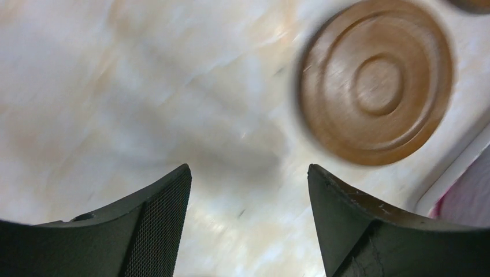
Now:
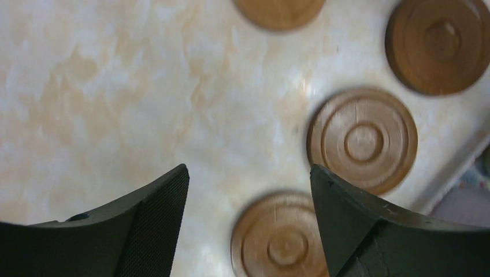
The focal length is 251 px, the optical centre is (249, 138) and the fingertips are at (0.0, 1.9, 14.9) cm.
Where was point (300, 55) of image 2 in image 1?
out of view
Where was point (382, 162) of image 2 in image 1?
[404, 111]
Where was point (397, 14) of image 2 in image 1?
out of view
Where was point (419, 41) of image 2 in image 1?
out of view
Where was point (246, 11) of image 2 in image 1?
out of view
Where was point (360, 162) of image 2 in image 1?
[374, 114]
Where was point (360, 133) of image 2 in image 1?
[374, 72]
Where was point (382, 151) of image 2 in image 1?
[405, 95]
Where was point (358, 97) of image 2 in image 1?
[369, 16]
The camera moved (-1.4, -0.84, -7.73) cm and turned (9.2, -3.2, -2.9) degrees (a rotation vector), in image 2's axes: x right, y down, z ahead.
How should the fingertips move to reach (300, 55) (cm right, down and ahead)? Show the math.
In image 1: out of view, so can't triangulate
Depth by eye: about 23.6 cm
Right of the camera = (x - centre x) * depth / focal length = (300 - 249) * 23.6 / 251 = 4.8 cm
Down from the camera = (y - centre y) * depth / focal length = (55 - 138) * 23.6 / 251 = -7.8 cm
Offset = (right, down, depth) - fingertips = (4.8, -7.8, 23.6) - (0.0, 1.9, 14.9) = (4.8, -9.7, 8.7) cm
Between the fingers? no
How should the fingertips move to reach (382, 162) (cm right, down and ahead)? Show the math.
In image 1: (404, 111)
Lens distortion: small
Without the rotation = (404, 111) rotated by (-9.2, 3.2, 2.9) degrees = (424, 160)
Parallax in x = 424 - 382 = 42 px
Pixels from centre = 424 - 249 = 175 px
Depth = (focal length * move right - pixels from centre * move ahead) / parallax = (251 * (-1.4) - 175 * (-7.73)) / 42 = (-351.4 - (-1352.75)) / 42 = 1001.35 / 42 = 23.8 cm
Right of the camera: about 12.8 cm
Down from the camera: about 2.3 cm
Offset = (right, down, depth) - fingertips = (12.8, 2.3, 23.8) - (0.0, 1.9, 14.9) = (12.8, 0.4, 8.9) cm
Between the fingers? no
